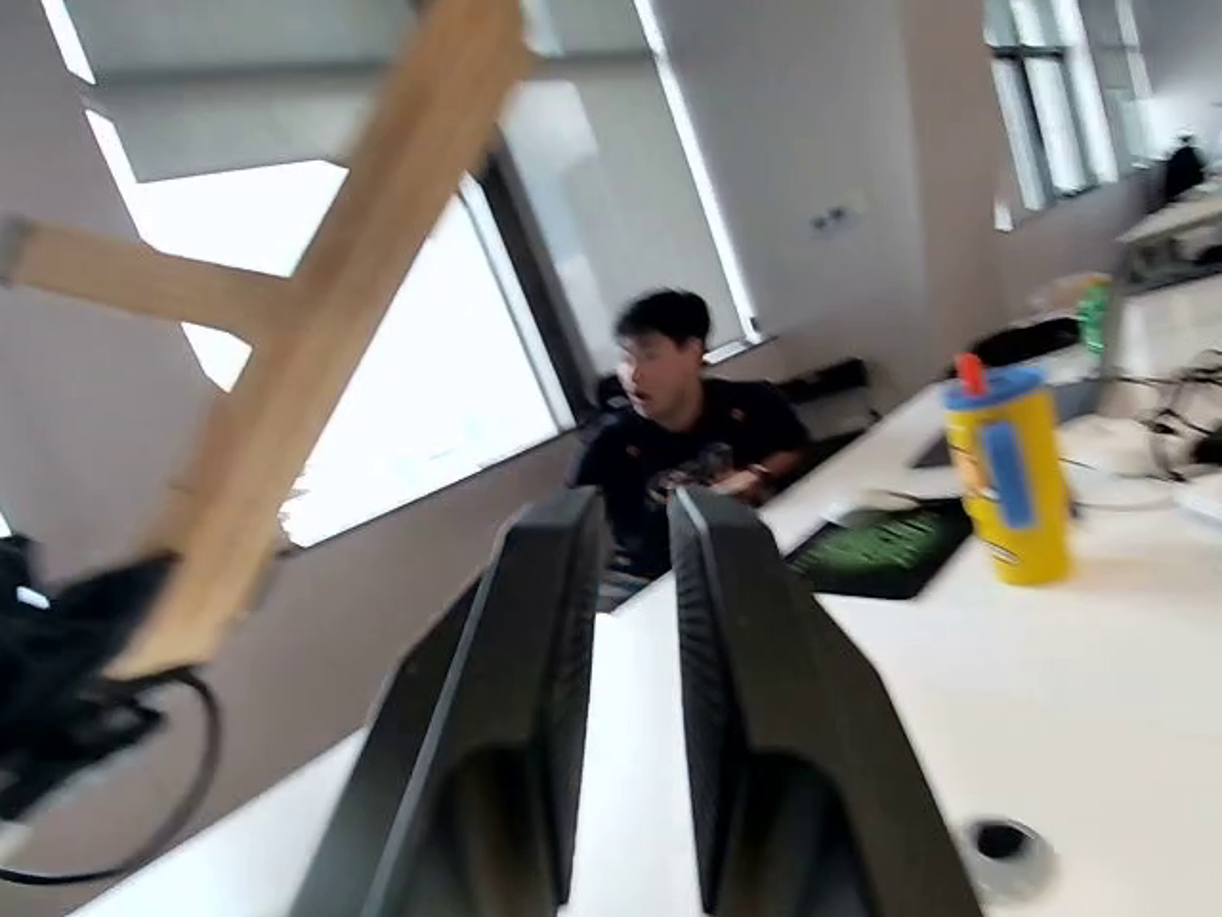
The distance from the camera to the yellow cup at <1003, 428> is 20.1 inches.
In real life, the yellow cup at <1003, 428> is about 8.2 inches long.
